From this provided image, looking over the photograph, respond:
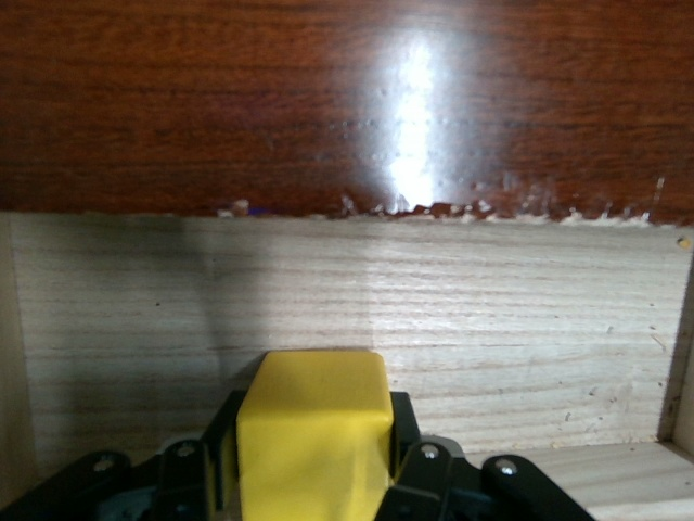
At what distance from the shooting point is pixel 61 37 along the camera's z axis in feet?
0.245

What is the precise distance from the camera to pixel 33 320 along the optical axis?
0.163 metres

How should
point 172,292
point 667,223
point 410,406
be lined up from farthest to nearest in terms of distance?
point 172,292 > point 410,406 > point 667,223

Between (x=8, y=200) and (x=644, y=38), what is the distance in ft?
0.434

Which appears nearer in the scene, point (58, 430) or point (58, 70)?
point (58, 70)

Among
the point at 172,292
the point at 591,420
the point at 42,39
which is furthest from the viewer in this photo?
the point at 591,420

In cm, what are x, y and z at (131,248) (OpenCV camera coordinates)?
(-8.6, -0.6, 16.4)

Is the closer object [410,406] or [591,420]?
[410,406]

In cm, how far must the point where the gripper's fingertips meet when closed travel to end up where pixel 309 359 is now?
2.2

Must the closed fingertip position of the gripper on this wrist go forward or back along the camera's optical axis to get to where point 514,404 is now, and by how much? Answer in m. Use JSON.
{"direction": "forward", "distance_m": 0.037}

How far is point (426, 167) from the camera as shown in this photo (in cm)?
8.7

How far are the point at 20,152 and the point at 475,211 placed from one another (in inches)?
3.48

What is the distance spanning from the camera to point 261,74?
80 millimetres

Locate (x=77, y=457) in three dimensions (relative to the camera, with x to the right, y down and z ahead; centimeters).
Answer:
(-11.5, 8.2, 17.6)

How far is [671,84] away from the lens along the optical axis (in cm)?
9.2

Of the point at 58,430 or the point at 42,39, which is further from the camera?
the point at 58,430

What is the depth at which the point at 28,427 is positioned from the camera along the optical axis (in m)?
0.168

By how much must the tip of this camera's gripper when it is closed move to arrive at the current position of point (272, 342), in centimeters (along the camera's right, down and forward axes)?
(-2.2, -2.6, 1.5)

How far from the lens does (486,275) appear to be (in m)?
0.187

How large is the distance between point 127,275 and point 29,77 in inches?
4.07

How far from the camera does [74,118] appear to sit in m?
0.077

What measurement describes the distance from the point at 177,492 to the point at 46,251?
0.116m

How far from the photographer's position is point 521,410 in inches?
7.96

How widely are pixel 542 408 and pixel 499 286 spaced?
0.224 feet

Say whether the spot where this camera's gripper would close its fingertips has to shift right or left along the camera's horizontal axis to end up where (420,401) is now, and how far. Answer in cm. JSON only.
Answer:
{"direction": "right", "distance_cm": 4.3}

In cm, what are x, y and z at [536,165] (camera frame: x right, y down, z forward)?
(4.0, -2.1, 9.0)

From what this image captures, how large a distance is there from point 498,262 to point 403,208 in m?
0.115
